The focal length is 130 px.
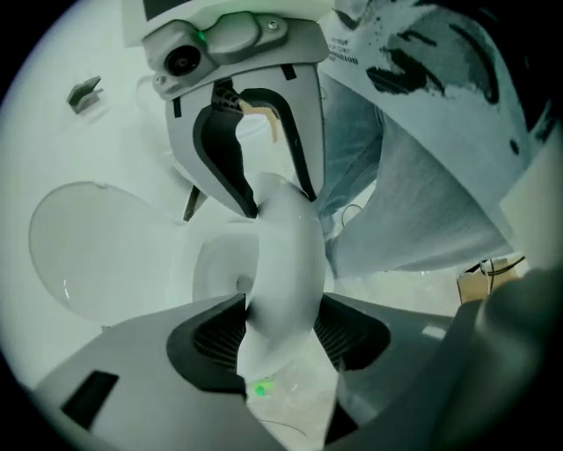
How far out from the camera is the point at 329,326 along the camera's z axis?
66 millimetres

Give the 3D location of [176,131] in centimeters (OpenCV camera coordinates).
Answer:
(-6.8, -6.1, 6.1)

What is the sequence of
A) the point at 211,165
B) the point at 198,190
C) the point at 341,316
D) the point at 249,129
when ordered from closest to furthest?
the point at 341,316 → the point at 211,165 → the point at 249,129 → the point at 198,190

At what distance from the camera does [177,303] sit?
29.7 centimetres

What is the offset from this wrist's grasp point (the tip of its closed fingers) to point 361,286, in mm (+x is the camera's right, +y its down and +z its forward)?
(559, 377, 703)

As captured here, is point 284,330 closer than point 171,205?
Yes

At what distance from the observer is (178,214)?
86.0cm

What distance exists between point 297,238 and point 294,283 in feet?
0.092

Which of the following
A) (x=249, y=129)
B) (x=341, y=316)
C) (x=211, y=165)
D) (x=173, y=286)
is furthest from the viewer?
(x=249, y=129)

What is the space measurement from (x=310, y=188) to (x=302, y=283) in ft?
0.219

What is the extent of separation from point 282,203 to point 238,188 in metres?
0.036

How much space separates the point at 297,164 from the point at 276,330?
109 millimetres

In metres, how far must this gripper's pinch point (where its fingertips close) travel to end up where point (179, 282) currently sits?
0.417

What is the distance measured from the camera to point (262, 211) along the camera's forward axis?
0.360 feet

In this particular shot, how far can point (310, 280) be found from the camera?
0.246 feet

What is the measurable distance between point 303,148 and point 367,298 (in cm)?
107.5

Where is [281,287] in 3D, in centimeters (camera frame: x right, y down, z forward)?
(0.0, 3.7, 7.5)

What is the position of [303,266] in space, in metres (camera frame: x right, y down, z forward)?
(0.013, 0.024, 0.077)

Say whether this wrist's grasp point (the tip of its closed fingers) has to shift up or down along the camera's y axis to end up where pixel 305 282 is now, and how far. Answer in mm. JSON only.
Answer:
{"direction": "up", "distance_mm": 20}

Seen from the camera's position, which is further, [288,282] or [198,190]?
[198,190]

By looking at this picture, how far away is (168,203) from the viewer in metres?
0.765

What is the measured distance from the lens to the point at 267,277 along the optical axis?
0.276 ft

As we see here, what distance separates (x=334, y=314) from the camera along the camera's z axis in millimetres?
63

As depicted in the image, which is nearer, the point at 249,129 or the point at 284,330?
the point at 284,330

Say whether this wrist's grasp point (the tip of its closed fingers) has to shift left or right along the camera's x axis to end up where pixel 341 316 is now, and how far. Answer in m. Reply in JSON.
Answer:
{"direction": "right", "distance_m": 0.023}

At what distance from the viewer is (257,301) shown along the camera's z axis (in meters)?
0.081

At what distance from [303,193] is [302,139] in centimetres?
4.2
